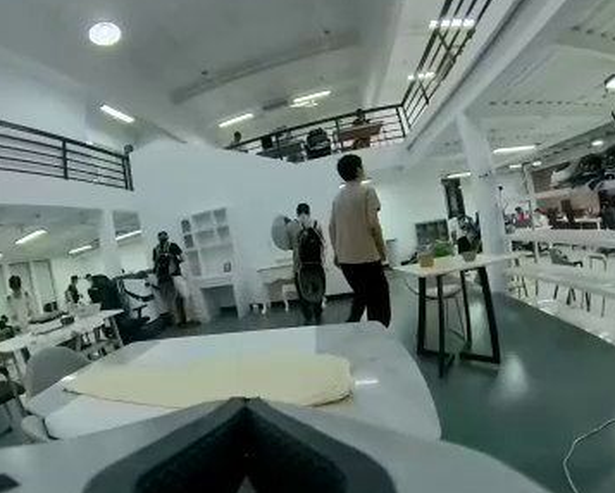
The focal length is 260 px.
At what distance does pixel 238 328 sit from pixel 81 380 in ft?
9.872

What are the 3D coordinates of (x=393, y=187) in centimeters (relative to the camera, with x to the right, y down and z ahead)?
(213.8, -146.0, 647.0)

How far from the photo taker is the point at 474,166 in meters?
3.219

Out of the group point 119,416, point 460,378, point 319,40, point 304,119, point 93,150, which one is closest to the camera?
point 119,416

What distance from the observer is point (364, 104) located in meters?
8.512

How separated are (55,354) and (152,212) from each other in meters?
4.324

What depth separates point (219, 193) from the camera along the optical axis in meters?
4.454

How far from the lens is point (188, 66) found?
5474 mm

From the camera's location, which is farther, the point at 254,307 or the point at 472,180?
the point at 254,307

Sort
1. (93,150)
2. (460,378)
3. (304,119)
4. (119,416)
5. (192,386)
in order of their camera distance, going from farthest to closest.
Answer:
(304,119), (93,150), (460,378), (192,386), (119,416)

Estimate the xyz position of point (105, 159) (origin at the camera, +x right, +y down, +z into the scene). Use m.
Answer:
(-4.051, -1.933, 4.260)

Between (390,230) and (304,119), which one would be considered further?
(304,119)

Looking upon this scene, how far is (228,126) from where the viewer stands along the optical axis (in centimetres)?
876.0

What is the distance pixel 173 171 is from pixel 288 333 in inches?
183.98

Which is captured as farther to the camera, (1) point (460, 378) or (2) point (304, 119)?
(2) point (304, 119)

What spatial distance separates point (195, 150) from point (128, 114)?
8.960ft

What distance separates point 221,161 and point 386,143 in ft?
12.846

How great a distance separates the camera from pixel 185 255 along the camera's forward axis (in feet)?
14.610

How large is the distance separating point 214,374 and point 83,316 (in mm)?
2212

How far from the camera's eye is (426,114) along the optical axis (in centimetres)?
411.8

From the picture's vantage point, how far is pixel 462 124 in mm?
3252

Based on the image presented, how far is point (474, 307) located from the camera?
2.952 meters

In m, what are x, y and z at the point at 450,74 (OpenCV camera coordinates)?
(1.902, -2.169, 2.970)
